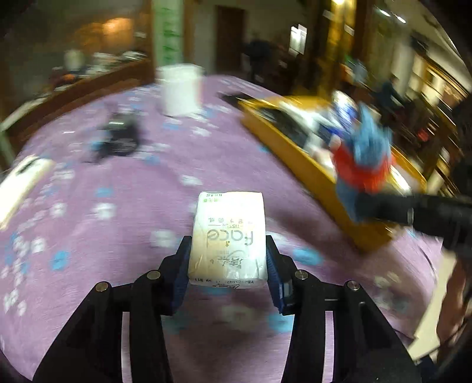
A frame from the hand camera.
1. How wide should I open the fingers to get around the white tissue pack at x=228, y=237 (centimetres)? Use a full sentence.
Width-wise, the white tissue pack at x=228, y=237 comes in at 4.4 cm.
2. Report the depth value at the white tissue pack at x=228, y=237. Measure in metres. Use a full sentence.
From the viewpoint of this photo, the white tissue pack at x=228, y=237 is 0.106 m away.
